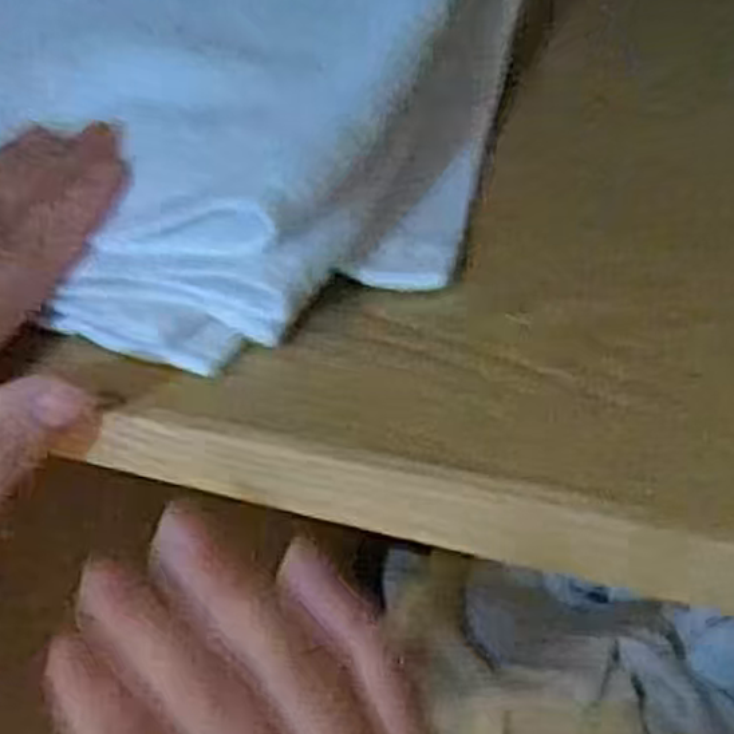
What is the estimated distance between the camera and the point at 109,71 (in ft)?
0.988

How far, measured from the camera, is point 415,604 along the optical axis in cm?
83.8

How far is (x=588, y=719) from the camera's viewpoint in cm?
76.8

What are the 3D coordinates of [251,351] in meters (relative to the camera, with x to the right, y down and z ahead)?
(-0.029, -0.004, 0.250)

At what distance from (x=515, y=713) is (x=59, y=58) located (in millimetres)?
631

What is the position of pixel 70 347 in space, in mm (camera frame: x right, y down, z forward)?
(-77, -5, 258)

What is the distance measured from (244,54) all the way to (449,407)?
5.05 inches

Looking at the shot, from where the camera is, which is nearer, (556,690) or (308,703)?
(308,703)

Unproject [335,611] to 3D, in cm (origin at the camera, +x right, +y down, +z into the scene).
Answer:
(-0.7, 5.3, 21.4)

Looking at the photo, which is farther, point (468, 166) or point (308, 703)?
point (468, 166)

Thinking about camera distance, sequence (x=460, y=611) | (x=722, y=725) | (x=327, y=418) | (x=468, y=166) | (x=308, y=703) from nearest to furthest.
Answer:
1. (x=308, y=703)
2. (x=327, y=418)
3. (x=468, y=166)
4. (x=722, y=725)
5. (x=460, y=611)

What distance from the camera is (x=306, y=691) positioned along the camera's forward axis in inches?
8.09

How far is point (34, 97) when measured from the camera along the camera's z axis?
295 millimetres

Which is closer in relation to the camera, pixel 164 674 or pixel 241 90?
pixel 164 674

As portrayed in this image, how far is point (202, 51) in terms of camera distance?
302 mm

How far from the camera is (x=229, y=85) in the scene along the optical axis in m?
0.289

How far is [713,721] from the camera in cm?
74.2

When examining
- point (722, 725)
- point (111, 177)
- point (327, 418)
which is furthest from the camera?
point (722, 725)

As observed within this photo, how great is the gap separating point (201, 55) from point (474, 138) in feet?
0.273

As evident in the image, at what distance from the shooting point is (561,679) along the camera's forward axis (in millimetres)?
786

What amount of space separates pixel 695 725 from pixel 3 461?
655mm

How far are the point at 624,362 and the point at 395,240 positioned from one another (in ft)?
0.226

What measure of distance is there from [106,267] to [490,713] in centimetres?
62.9
